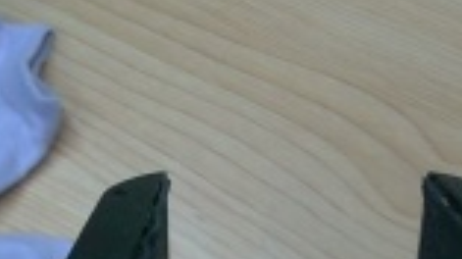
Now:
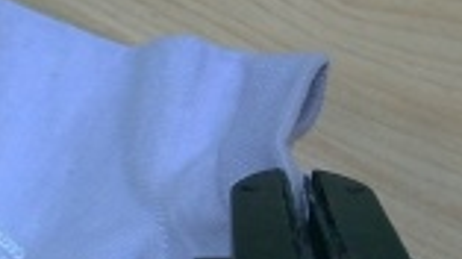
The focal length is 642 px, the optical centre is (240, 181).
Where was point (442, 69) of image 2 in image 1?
out of view
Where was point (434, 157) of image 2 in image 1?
out of view
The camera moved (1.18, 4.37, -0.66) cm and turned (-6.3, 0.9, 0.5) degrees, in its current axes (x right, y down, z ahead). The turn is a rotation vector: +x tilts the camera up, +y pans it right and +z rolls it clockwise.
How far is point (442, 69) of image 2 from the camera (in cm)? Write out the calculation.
Same point in image 1: out of view, so can't triangulate
Depth by eye ≈ 18.8 cm
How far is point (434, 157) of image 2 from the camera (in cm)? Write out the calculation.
Same point in image 1: out of view, so can't triangulate
Depth by eye ≈ 17.4 cm
